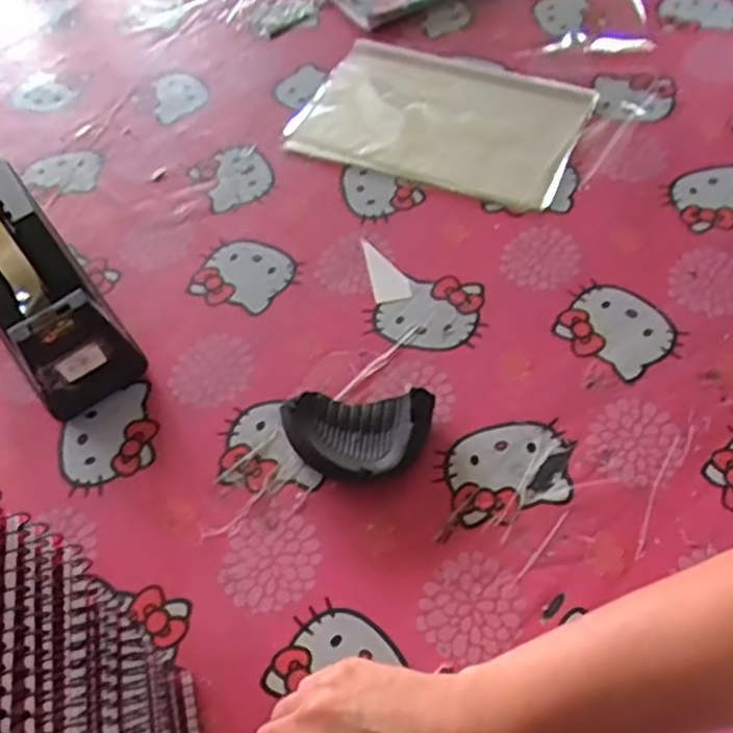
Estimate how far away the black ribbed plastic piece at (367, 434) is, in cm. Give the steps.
Endpoints: (281, 424), (432, 418)
Physical span ≈ 10.5 cm
Span in pixels = √((432 - 281)² + (424 - 418)²) = 151 px
Focal length ≈ 740 px
Depth = focal length · physical span / span in pixels = 740 · 10.5 / 151 = 51.5 cm
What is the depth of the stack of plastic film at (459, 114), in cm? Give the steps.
Endpoints: (319, 87), (569, 155)
Physical span ≈ 24.8 cm
Span in pixels = √((569 - 319)² + (155 - 87)²) = 259 px
Depth = focal length · physical span / span in pixels = 740 · 24.8 / 259 = 70.9 cm
